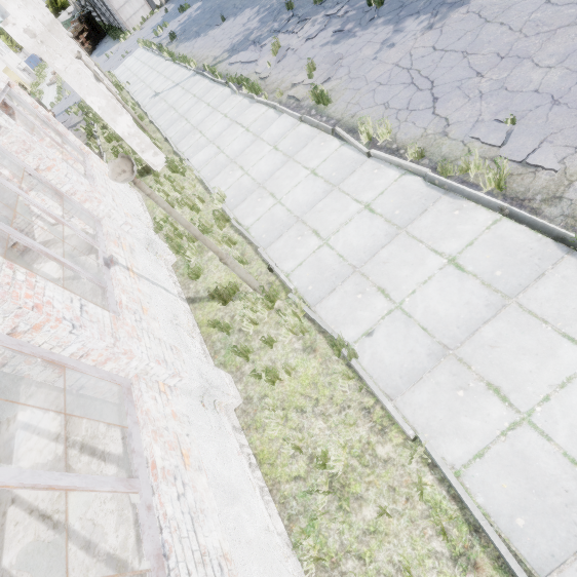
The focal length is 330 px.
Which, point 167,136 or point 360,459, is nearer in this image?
point 360,459

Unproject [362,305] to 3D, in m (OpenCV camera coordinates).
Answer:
(1.17, 0.27, 5.09)

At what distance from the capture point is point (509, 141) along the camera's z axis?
17.4 feet

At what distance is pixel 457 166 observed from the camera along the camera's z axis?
18.4 ft

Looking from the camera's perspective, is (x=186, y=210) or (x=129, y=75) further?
(x=129, y=75)

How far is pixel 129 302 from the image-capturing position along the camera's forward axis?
504 centimetres

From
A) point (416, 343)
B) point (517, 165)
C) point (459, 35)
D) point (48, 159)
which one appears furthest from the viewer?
point (459, 35)

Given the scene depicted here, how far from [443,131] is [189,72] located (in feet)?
48.7

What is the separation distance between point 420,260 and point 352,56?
7.47 metres

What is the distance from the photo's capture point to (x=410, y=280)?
194 inches

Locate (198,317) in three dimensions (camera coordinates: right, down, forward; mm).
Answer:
(-1847, 614, 6823)

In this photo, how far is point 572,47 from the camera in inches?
225

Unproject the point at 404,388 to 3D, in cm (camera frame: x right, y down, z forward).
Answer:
(149, 129, 414)

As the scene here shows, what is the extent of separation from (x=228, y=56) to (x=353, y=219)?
42.7 ft

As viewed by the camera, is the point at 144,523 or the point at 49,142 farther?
the point at 49,142

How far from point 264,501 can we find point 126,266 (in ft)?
14.6

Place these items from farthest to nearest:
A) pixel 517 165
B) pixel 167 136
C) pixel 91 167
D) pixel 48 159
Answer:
1. pixel 167 136
2. pixel 91 167
3. pixel 48 159
4. pixel 517 165

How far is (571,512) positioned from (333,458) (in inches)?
90.0

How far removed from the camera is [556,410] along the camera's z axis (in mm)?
3325

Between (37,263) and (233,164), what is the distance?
623 cm

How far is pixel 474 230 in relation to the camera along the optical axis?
4831 millimetres

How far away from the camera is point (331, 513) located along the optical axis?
383cm

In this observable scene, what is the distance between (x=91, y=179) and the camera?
859 centimetres
